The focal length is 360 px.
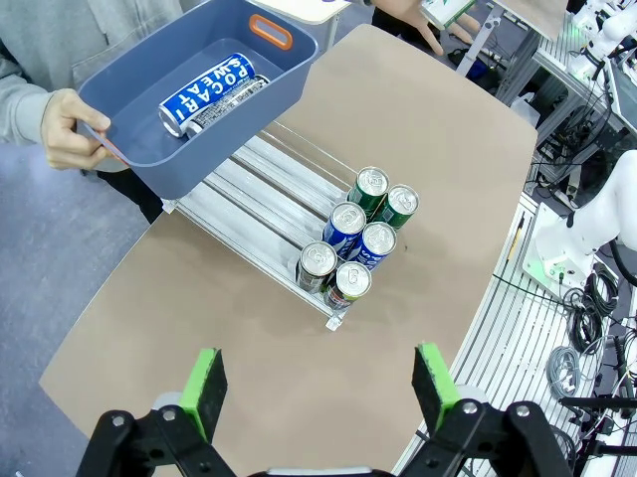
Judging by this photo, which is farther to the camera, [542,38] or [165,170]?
[542,38]

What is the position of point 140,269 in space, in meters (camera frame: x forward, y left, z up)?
(0.578, 0.317, -0.051)

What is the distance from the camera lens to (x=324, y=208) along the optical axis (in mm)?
661

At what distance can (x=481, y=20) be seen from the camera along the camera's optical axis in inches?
102.56

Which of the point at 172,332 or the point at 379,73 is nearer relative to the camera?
the point at 172,332

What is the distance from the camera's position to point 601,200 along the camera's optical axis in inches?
25.55

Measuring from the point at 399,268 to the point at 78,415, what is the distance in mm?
646

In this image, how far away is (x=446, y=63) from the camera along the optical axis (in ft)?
7.255

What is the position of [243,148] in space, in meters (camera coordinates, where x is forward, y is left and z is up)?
(0.681, 0.152, 0.182)

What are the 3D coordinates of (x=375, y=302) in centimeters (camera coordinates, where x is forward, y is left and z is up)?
(62.0, -9.7, -10.9)

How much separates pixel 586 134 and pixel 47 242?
344.2cm

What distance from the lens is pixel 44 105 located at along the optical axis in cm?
31.5

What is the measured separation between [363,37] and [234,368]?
0.879 metres

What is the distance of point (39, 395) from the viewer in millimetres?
1125

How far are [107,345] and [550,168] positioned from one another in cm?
214.3

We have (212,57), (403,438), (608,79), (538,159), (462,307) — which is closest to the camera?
(212,57)

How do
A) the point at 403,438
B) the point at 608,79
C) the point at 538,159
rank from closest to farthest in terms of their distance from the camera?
the point at 403,438 → the point at 608,79 → the point at 538,159

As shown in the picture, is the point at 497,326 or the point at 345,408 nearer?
the point at 345,408

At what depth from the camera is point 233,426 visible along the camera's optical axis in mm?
512

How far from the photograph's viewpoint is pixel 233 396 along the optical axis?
20.85 inches

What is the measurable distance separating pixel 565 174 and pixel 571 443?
155.6cm

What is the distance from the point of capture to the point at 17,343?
1185 mm

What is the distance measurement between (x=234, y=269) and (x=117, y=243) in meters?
1.146
